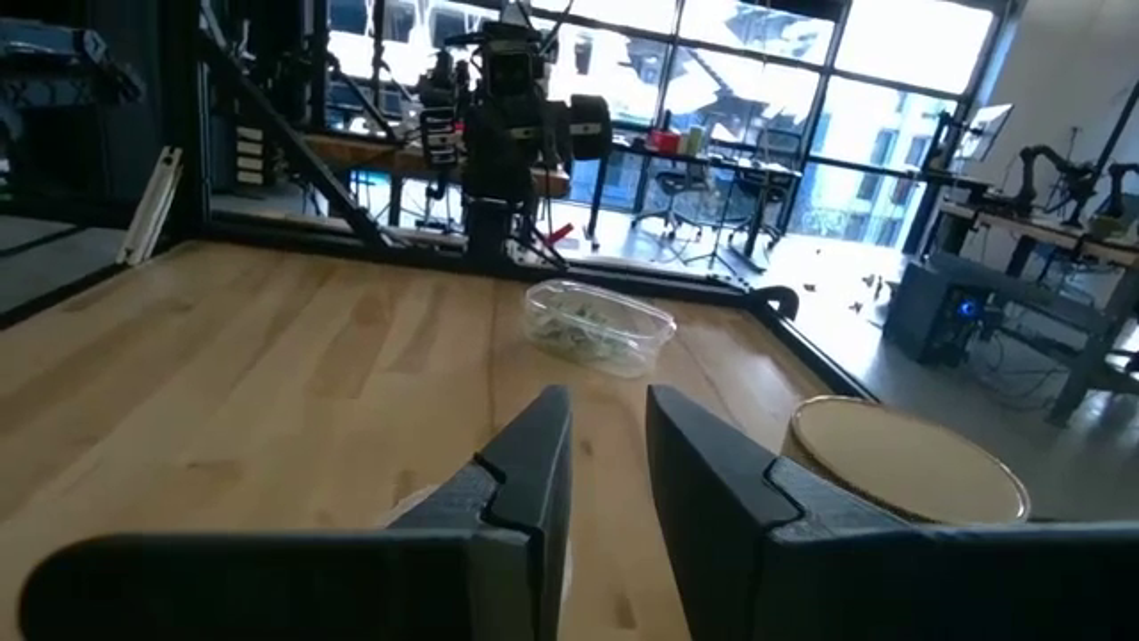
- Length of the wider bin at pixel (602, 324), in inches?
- It comes to about 5.5 in.
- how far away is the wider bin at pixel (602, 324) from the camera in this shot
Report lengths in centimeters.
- The camera is 54.6 cm from the wider bin at pixel (602, 324).
